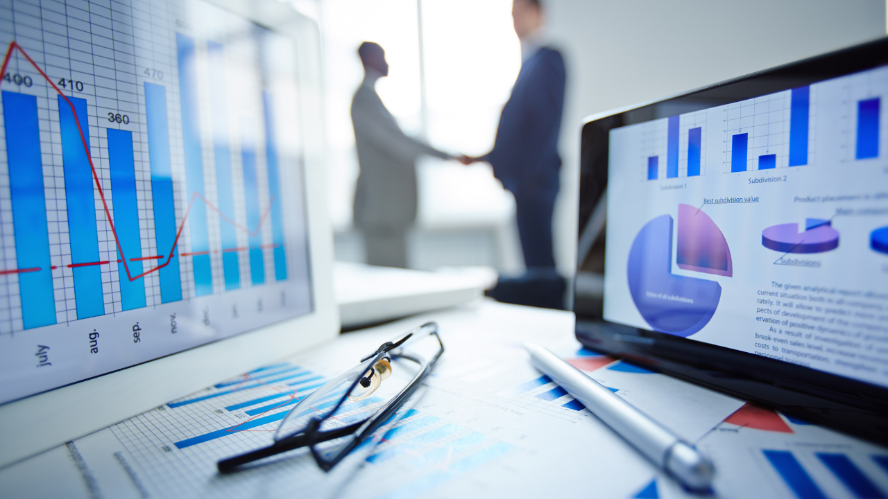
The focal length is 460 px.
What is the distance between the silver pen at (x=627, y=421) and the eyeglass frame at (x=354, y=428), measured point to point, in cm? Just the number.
11.7
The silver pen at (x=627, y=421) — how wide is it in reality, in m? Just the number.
0.013
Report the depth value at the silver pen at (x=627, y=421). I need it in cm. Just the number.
19.4
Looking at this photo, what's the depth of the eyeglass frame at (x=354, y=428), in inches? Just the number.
8.0
